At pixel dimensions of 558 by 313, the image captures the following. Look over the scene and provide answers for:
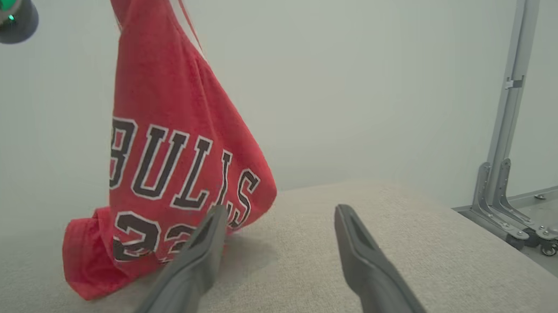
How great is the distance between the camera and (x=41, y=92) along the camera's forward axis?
1.931 ft

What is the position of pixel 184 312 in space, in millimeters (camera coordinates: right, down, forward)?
(-23, 39, 60)

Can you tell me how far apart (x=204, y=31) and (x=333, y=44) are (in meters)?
0.32

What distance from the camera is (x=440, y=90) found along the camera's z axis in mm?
775

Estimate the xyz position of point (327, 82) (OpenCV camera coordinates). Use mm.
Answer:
(128, -196, 736)

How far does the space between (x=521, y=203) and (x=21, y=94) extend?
1511mm

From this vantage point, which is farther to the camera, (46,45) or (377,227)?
(46,45)

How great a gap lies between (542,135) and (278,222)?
0.99 m

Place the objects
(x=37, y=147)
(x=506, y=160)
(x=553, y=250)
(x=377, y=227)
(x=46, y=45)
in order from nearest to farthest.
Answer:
(x=377, y=227)
(x=46, y=45)
(x=37, y=147)
(x=553, y=250)
(x=506, y=160)

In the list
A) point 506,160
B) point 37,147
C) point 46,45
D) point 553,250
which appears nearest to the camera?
point 46,45

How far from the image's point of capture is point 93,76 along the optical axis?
0.59 m

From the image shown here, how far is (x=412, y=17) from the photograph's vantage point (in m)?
0.71

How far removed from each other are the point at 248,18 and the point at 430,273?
643mm

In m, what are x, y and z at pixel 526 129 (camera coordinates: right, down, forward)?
(0.781, -0.087, 0.831)

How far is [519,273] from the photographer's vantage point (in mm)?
253

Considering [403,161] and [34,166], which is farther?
[403,161]

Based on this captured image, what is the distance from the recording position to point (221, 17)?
649 mm

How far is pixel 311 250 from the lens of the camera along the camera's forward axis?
1.009 ft

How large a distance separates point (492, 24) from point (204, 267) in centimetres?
97.4

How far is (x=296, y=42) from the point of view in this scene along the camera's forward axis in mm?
701

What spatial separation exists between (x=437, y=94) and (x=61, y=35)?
93.6cm

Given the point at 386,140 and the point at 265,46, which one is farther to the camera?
the point at 386,140

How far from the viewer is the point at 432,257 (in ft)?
0.93
